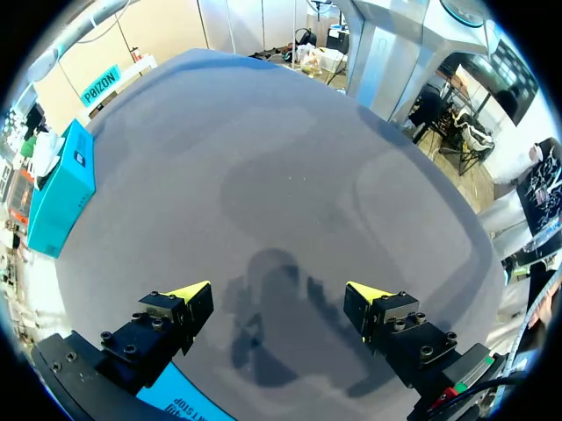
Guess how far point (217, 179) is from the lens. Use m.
about 0.293 m
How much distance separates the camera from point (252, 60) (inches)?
about 18.5 in
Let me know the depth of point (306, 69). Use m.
about 1.683 m
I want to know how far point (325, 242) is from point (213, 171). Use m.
about 0.215 m
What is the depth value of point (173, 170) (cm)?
about 30.4 cm
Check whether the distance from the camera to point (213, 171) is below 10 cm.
no
